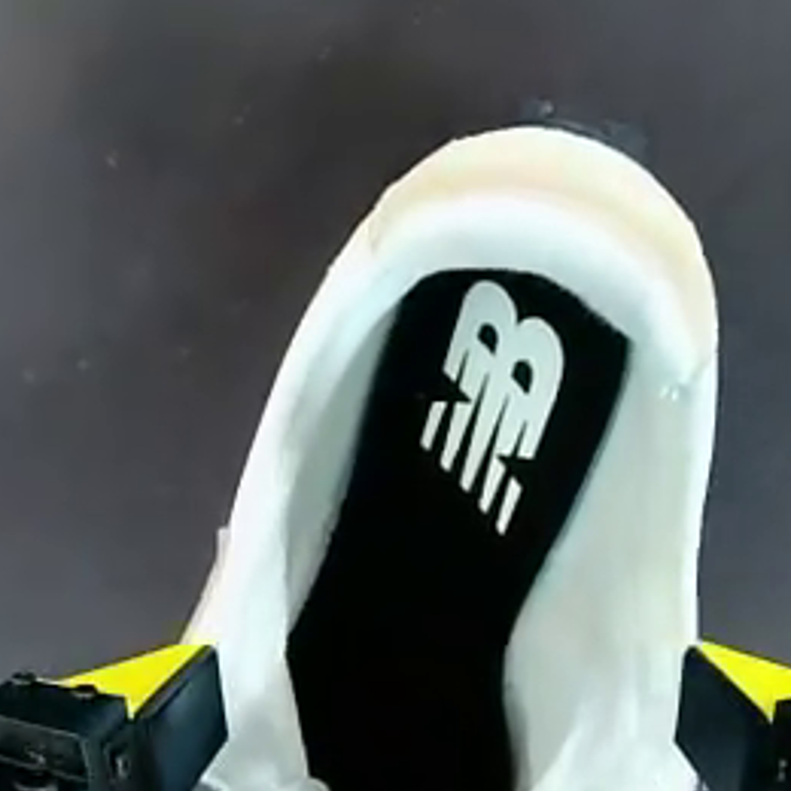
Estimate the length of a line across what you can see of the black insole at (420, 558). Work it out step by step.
Actual size ~ 5.6 cm
Edge pixels: (332, 535), (532, 587)
Size in the image = sqrt((532 - 332)**2 + (587 - 535)**2) = 207 px
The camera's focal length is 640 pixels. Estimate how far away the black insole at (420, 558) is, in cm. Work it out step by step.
Distance from the camera = focal length * actual size / size in the image = 640 * 5.6 / 207 = 17.3 cm
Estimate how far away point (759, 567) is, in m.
0.203
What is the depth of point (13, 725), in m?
0.061
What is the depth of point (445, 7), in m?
0.174
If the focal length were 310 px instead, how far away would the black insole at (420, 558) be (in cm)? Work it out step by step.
Distance from the camera = focal length * actual size / size in the image = 310 * 5.6 / 207 = 8.4 cm
